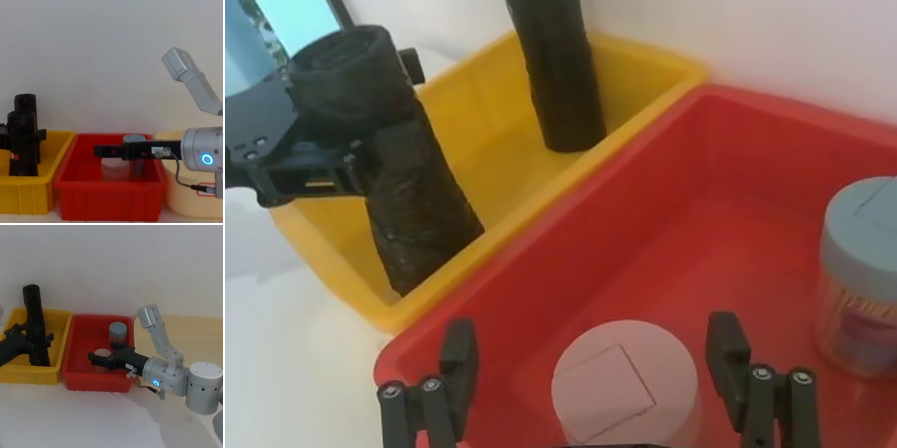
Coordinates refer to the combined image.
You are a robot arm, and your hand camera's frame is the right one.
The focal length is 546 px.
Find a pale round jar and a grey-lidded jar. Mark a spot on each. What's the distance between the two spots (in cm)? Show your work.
Pale round jar: at (623, 383), depth ≈ 17.8 cm
Grey-lidded jar: at (889, 259), depth ≈ 18.9 cm
Gap in the image plane ≈ 10.2 cm
Depth gap = 18.9 - 17.8 = 1.1 cm
Distance = √(gap in the image plane² + depth gap²) = √(10.2² + 1.1²) = 10.3 cm
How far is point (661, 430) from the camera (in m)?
0.17
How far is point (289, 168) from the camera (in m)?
0.23
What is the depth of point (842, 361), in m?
0.24
